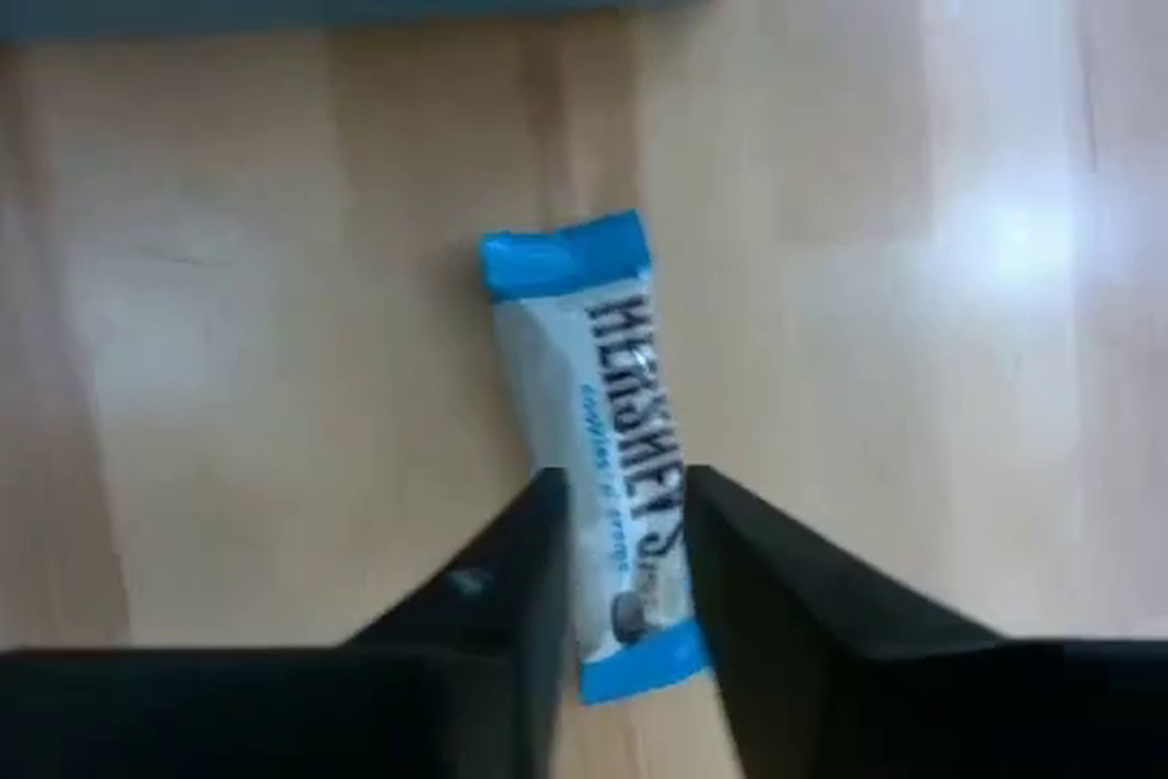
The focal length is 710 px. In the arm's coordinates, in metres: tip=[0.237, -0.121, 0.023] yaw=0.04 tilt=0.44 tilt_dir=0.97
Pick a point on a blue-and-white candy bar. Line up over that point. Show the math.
Blue-and-white candy bar: pixel (602, 433)
Going straight down, the gripper lands at: (602, 486)
Offset right in the image ≈ -0.001 m
Offset up in the image ≈ 0.010 m
Image right, in the arm's axes = (cos(yaw), sin(yaw)) = (cos(0.04), sin(0.04)) = (0.999, 0.040)
Image up, in the arm's axes = (-sin(yaw), cos(yaw)) = (-0.040, 0.999)
Move = offset right · image right + offset up · image up = -0.001 · (0.999, 0.040) + 0.010 · (-0.040, 0.999) = (-0.001, 0.010) m
New position = tip + move = (0.237, -0.121) + (-0.001, 0.010) = (0.236, -0.111) m
Length of the move = √((-0.001)² + 0.010²) = 0.010 m
Already lined up (within 0.02 m)? 0.010 < 0.02, so yes
